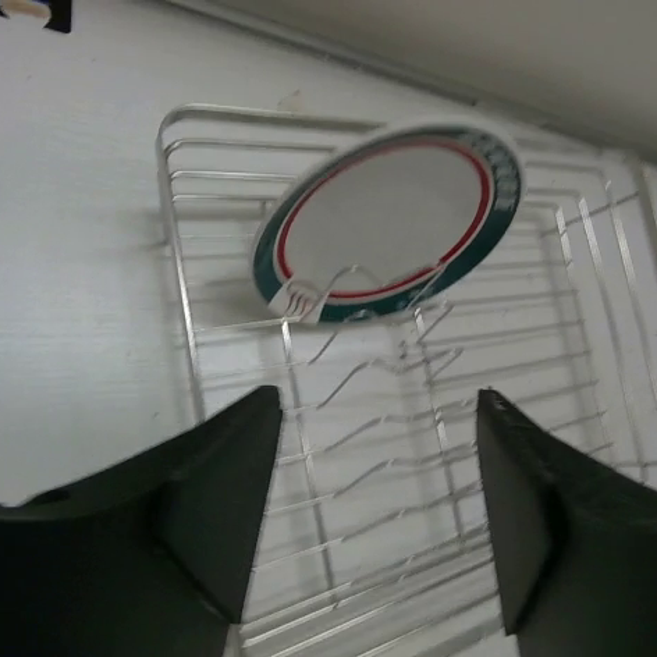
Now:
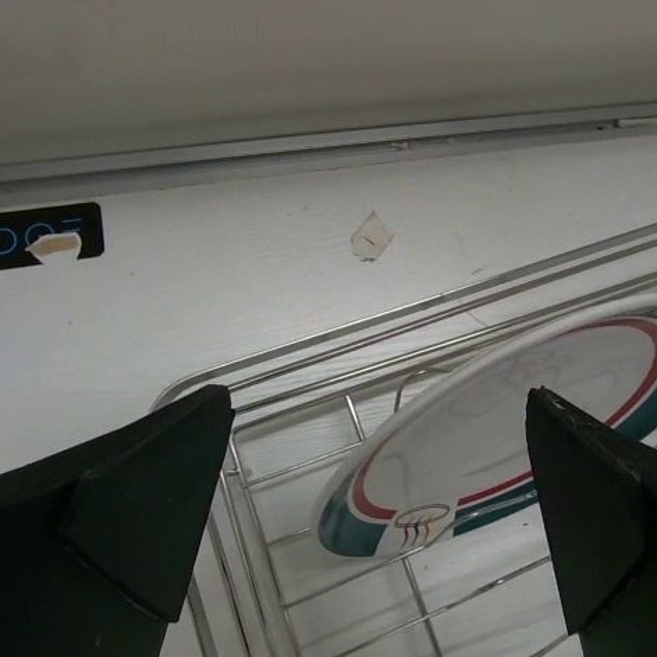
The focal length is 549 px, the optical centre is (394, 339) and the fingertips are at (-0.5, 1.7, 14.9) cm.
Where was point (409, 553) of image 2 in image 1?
[288, 320]
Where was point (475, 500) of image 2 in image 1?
[338, 298]
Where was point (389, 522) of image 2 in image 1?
[285, 282]
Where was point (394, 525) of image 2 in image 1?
[287, 288]
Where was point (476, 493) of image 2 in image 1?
[341, 292]
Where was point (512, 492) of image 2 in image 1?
[361, 304]
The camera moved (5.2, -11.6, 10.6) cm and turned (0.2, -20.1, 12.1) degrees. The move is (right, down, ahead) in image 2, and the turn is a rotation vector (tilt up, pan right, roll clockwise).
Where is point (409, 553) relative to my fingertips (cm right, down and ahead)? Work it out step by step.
In image 1: (288, 320)
Lens distortion: small
Corrected for the turn = (288, 320) rotated by (-0.2, 20.1, -12.1) degrees = (480, 324)
Parallax in y = 324 − 553 = -229 px
Pixels from centre = 324 − 339 = -15 px
Depth = (focal length × move down − pixels from centre × move ahead) / parallax = (549 × (-11.6) − (-15) × 10.6) / (-229) = (-6368.4 − (-159)) / (-229) = -6209.4 / (-229) = 27.1 cm
Right of the camera = (x − centre x) × depth / focal length = (409 − 394) × 27.1 / 549 = 0.7 cm
Down from the camera = (y − centre y) × depth / focal length = (553 − 339) × 27.1 / 549 = 10.6 cm
Offset = (right, down, depth) − fingertips = (0.7, 10.6, 27.1) − (-0.5, 1.7, 14.9) = (1.2, 8.9, 12.2) cm
Between the fingers? no
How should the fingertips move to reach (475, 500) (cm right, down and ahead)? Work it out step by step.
In image 1: (338, 298)
Lens distortion: small
Corrected for the turn = (338, 298) rotated by (-0.2, 20.1, -12.1) degrees = (525, 291)
Parallax in y = 291 − 500 = -209 px
Pixels from centre = 291 − 339 = -48 px
Depth = (focal length × move down − pixels from centre × move ahead) / parallax = (549 × (-11.6) − (-48) × 10.6) / (-209) = (-6368.4 − (-508.8)) / (-209) = -5859.6 / (-209) = 28.0 cm
Right of the camera = (x − centre x) × depth / focal length = (475 − 394) × 28.0 / 549 = 4.1 cm
Down from the camera = (y − centre y) × depth / focal length = (500 − 339) × 28.0 / 549 = 8.2 cm
Offset = (right, down, depth) − fingertips = (4.1, 8.2, 28.0) − (-0.5, 1.7, 14.9) = (4.6, 6.5, 13.1) cm
Between the fingers? no
